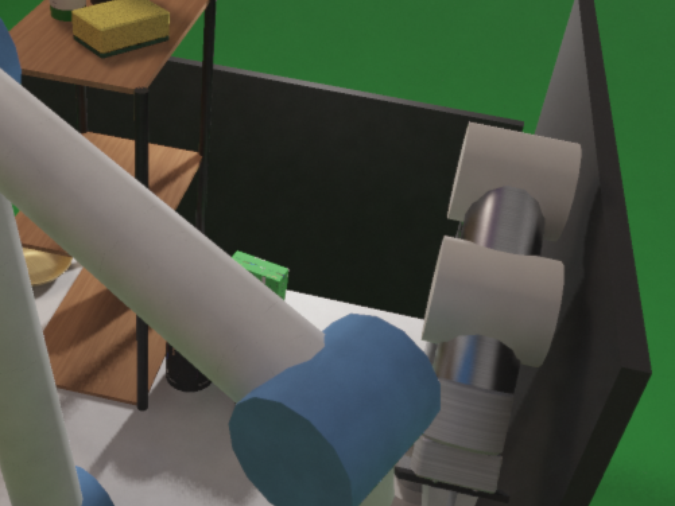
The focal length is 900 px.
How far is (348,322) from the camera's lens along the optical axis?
0.607m

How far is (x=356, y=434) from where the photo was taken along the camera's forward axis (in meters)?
0.536

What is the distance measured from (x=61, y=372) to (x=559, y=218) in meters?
0.836

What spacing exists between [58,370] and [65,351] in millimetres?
40

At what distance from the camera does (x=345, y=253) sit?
187.7 centimetres

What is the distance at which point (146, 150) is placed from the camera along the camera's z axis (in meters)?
1.026

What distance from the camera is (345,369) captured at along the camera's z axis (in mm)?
561

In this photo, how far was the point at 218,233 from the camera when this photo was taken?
74.91 inches

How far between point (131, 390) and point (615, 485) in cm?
144.4

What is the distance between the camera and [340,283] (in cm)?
192.6

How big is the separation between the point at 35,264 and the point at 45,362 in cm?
68.8

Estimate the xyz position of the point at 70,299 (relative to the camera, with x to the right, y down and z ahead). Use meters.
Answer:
(-0.438, 0.077, 1.447)

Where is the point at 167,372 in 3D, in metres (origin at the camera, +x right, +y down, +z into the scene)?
(-0.253, 0.178, 1.326)

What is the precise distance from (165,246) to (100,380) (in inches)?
30.56

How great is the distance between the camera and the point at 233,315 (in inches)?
23.00

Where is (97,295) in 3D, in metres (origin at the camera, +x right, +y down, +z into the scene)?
(-0.397, 0.071, 1.464)

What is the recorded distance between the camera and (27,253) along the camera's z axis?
1526 millimetres
